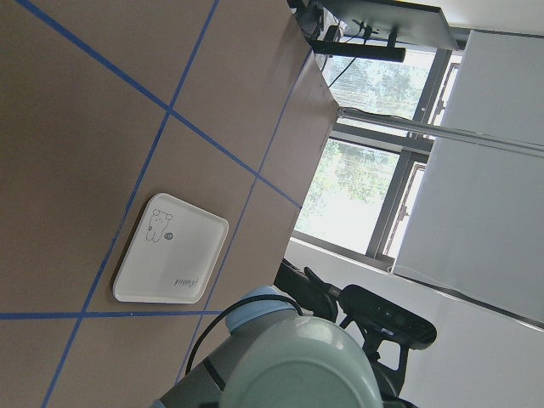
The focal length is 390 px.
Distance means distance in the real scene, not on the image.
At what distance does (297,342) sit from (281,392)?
2.0cm

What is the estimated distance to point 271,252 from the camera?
4.342 feet

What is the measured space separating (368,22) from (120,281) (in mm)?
931

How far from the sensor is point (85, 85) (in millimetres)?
572

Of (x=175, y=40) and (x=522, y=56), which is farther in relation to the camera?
(x=522, y=56)

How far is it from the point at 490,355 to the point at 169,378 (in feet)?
6.07

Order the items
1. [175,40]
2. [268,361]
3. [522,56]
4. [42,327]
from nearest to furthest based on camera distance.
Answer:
1. [268,361]
2. [42,327]
3. [175,40]
4. [522,56]

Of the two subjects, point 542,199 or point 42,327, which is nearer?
point 42,327

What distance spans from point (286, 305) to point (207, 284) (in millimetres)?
579

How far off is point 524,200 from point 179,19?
7.346ft

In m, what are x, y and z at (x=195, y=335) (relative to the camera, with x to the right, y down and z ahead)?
(-0.203, 0.346, 1.052)

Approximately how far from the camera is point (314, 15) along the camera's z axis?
3.962 feet

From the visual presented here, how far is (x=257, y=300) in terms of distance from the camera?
47.9cm

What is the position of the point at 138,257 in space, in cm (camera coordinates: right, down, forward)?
(-25.9, 10.2, 77.0)

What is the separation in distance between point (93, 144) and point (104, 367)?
454mm

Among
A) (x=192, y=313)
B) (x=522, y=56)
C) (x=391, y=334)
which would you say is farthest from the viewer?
(x=522, y=56)

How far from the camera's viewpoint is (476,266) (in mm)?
2262

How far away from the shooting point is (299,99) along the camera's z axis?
3.844ft

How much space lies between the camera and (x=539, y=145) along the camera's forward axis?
120.3cm

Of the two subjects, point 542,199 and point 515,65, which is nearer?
point 542,199

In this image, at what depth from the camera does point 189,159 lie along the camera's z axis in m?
0.82

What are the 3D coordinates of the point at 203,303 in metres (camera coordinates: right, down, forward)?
(-0.180, 0.259, 1.039)

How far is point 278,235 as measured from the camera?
1.33 m
